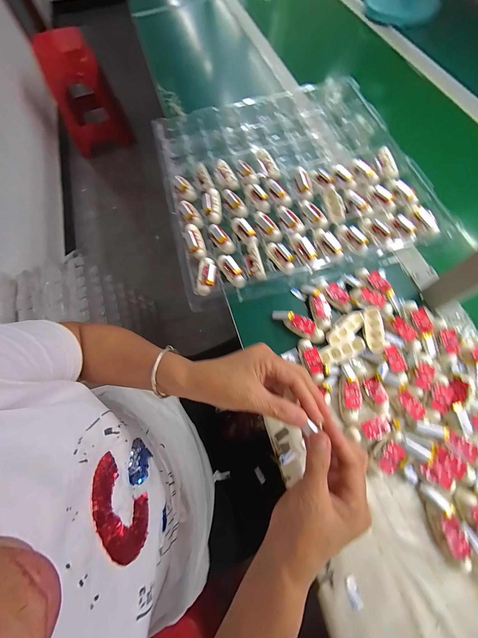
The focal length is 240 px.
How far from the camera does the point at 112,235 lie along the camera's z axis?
141.3 centimetres

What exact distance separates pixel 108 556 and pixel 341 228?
510mm

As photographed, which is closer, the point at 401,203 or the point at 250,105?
the point at 401,203

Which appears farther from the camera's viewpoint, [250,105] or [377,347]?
[250,105]

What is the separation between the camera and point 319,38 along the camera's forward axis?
114.5cm

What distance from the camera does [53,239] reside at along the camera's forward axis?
3.599ft

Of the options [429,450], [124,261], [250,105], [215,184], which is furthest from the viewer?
[124,261]

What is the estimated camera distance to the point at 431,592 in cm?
25.4

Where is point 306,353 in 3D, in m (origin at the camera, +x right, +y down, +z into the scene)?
(0.097, 0.049, 0.335)

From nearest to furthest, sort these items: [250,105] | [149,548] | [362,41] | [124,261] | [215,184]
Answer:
[149,548]
[215,184]
[250,105]
[362,41]
[124,261]

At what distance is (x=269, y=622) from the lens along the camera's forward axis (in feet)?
0.65

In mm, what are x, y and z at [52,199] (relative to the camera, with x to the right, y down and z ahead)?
(-824, -526, 1040)

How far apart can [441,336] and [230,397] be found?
314 millimetres

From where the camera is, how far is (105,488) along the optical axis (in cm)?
22.7

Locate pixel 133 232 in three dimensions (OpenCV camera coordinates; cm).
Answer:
(-63.0, -51.5, 140.2)

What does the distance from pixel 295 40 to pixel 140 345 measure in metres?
1.69

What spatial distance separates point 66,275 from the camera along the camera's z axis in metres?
0.77

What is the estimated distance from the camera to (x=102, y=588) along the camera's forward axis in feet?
0.60

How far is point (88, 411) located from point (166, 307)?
96.3cm

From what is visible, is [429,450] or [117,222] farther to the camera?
[117,222]

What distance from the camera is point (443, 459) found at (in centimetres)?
28.0

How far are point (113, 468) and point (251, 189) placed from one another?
476mm

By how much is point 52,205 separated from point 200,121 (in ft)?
2.97
